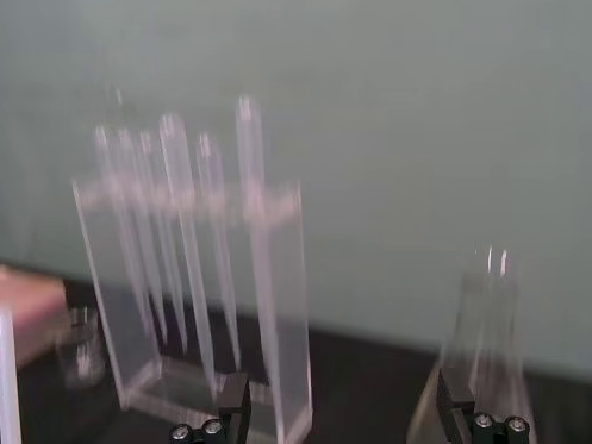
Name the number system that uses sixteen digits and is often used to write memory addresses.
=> Hexadecimal
I'd like the distance from the camera to the spot at pixel <486, 62>.
=> I'd say 55.6 cm.
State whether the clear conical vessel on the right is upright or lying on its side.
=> Upright
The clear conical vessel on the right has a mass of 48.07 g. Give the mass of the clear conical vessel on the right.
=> 48.07 g
How far into the scene is the spot at pixel <176, 107>, counting from the camera?
=> The depth is 78.3 cm.
need distance the spot at pixel <486, 62> to the rod at pixel <10, 396>
=> The distance is about 56.7 cm.
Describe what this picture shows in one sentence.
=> A blurry view of a clear rack holding several slender translucent tubes, with a clear conical flask to the right and a small clear container to the left on a dark surface in front of a grey-green wall.
So how far is the spot at pixel <124, 348> from the spot at pixel <176, 107>?
=> Around 49.9 cm.
